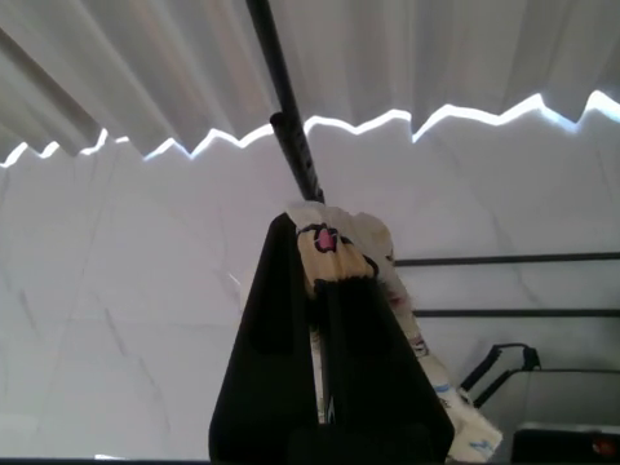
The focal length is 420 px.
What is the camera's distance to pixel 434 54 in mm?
1142

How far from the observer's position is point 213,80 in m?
1.234

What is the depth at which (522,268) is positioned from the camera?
1.137 meters

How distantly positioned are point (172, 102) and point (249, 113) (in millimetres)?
252

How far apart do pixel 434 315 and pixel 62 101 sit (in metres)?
1.384

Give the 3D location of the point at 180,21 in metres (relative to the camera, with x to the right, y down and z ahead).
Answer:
(-0.335, -0.546, 1.050)

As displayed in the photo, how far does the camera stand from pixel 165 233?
4.481 feet

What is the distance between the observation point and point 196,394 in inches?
44.65

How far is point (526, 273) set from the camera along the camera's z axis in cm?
113.1

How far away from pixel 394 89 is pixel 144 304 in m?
1.004

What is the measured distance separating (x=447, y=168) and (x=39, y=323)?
1394 millimetres

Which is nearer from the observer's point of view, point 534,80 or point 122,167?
point 534,80

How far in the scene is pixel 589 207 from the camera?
117.1 centimetres

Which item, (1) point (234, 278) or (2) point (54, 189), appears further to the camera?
(2) point (54, 189)

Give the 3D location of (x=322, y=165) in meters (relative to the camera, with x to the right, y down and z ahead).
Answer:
(0.035, -0.213, 1.360)

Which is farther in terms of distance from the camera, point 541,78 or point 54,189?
point 54,189

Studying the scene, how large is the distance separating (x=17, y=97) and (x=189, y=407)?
117.4 cm

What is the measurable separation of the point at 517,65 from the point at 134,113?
45.52 inches

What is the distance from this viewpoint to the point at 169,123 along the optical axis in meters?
1.375

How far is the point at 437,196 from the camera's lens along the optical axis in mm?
1260

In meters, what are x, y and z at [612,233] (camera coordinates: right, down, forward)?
(0.762, 0.002, 1.135)
